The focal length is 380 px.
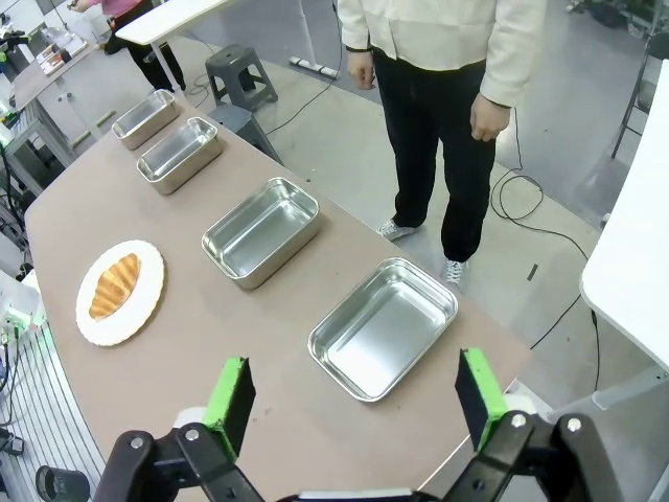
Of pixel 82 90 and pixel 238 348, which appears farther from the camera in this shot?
pixel 82 90

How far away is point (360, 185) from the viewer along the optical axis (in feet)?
6.083

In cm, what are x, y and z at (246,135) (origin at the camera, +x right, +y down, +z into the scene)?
(-40.3, -55.6, 162.1)

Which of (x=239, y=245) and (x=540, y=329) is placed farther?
(x=540, y=329)

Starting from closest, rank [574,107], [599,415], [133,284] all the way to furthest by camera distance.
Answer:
[133,284] < [599,415] < [574,107]

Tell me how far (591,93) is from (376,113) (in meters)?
1.523

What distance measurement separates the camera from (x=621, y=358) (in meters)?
1.171

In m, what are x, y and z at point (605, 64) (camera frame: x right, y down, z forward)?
(2.139, -1.535, 2.155)

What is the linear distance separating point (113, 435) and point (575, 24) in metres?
4.109

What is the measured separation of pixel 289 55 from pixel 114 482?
3122 mm

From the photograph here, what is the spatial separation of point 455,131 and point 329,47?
220.0cm

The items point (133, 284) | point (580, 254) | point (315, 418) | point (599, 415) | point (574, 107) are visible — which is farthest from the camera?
point (574, 107)

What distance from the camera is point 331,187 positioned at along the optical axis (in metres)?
1.882

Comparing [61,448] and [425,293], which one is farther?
[61,448]

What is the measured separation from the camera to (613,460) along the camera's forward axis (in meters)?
0.975

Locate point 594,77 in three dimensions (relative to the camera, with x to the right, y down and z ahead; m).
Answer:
(1.890, -1.317, 2.074)

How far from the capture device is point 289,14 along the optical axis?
3.212 m

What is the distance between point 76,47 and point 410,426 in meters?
2.143

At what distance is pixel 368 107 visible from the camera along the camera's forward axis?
7.141 ft

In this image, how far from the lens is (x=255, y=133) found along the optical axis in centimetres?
166.0

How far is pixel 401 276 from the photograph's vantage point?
1.768ft

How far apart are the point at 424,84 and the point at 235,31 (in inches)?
127.83

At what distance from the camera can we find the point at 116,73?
308.3 centimetres
